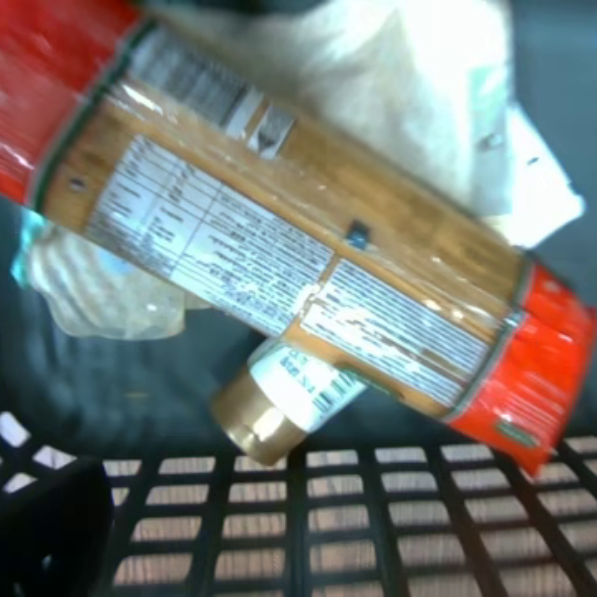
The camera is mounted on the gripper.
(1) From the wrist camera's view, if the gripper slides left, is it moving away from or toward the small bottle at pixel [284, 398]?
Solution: toward
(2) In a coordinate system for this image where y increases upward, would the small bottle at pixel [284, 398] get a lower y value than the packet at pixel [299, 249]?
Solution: yes
